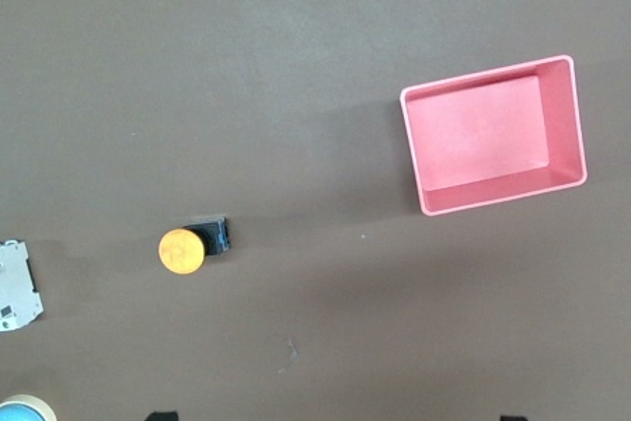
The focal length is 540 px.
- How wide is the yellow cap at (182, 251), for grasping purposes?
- 3.8 cm.
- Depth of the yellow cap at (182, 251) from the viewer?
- 45.5 cm.
